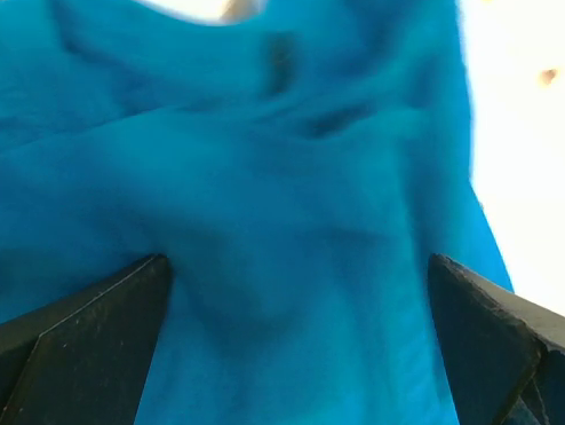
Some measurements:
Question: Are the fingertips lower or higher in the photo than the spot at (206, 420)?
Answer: The fingertips are higher in the photo.

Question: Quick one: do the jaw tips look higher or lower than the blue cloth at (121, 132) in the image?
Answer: In the image, the jaw tips appear lower than the blue cloth at (121, 132).

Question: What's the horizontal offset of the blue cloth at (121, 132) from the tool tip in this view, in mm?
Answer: Just about 48 millimeters to the left.

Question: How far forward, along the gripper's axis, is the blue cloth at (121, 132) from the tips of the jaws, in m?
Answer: 0.016 meters along the approach axis.

